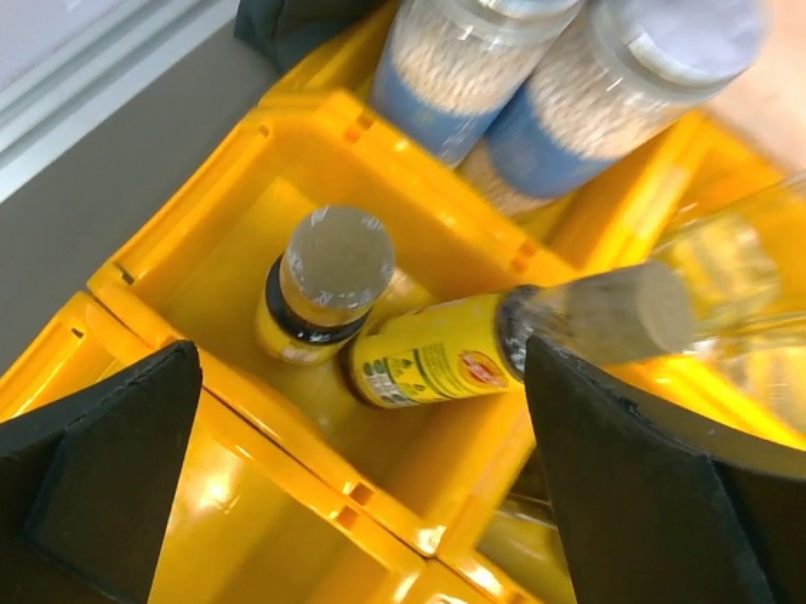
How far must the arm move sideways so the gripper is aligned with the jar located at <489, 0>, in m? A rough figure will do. From here, 0.04 metres right.
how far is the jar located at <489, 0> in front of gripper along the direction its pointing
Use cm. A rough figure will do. I'd say 10 centimetres.
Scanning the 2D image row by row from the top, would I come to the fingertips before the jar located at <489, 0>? No.
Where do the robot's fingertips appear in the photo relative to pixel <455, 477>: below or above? The robot's fingertips appear above pixel <455, 477> in the photo.
